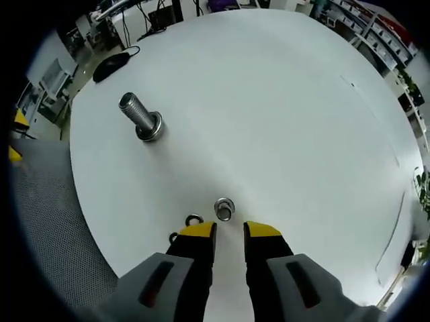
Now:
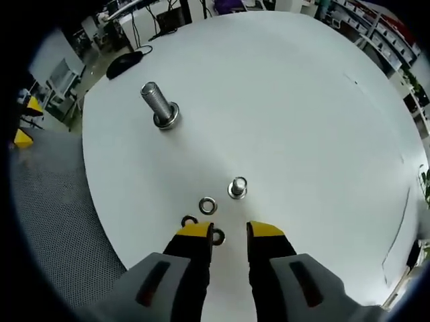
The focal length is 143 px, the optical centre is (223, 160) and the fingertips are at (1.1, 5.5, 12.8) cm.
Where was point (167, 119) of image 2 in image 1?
[150, 130]
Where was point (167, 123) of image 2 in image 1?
[151, 135]
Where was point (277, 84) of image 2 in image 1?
[272, 86]
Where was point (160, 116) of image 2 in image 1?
[142, 128]
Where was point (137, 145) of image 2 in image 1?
[122, 157]
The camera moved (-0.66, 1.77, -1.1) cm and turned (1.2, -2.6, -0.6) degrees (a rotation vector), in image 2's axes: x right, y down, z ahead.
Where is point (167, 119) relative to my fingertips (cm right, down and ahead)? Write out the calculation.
Same point in image 1: (150, 130)
Lens distortion: significant, but it mostly cancels in the depth
Without the rotation = (150, 130) rotated by (-1.2, 2.6, 0.6) degrees = (159, 133)
Parallax in y = 133 − 119 = 14 px
Pixels from centre = 133 − 160 = -27 px
Depth = (focal length × move down − pixels from centre × move ahead) ÷ parallax = (143 × 1.77 − (-27) × (-1.1)) ÷ 14 = (253.11 − 29.7) ÷ 14 = 223.41 ÷ 14 = 16.0 cm
Right of the camera ≈ -6.9 cm
Down from the camera ≈ -5.0 cm
Offset = (right, down, depth) − fingertips = (-6.9, -5.0, 16.0) − (1.1, 5.5, 12.8) = (-8.0, -10.5, 3.2) cm
Between the fingers? no
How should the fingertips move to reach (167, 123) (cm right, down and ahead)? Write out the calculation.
Same point in image 1: (151, 135)
Lens distortion: small
Without the rotation = (151, 135) rotated by (-1.2, 2.6, 0.6) degrees = (159, 138)
Parallax in y = 138 − 123 = 15 px
Pixels from centre = 138 − 160 = -22 px
Depth = (focal length × move down − pixels from centre × move ahead) ÷ parallax = (143 × 1.77 − (-22) × (-1.1)) ÷ 15 = (253.11 − 24.2) ÷ 15 = 228.91 ÷ 15 = 15.3 cm
Right of the camera ≈ -6.6 cm
Down from the camera ≈ -4.3 cm
Offset = (right, down, depth) − fingertips = (-6.6, -4.3, 15.3) − (1.1, 5.5, 12.8) = (-7.7, -9.8, 2.5) cm
Between the fingers? no
